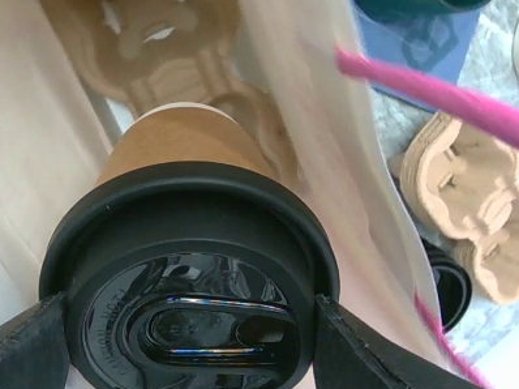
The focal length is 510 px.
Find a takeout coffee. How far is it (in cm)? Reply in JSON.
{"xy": [174, 150], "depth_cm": 15.2}
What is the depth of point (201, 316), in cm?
14.1
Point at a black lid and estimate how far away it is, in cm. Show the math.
Location: (188, 367)
Endpoints: (39, 290), (337, 290)
Span in the image = 337 - 39 = 298 px
True span ≈ 8.4 cm
Distance = focal length · true span / span in the image = 510 · 8.4 / 298 = 14.4 cm
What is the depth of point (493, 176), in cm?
46.3
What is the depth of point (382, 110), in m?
0.46
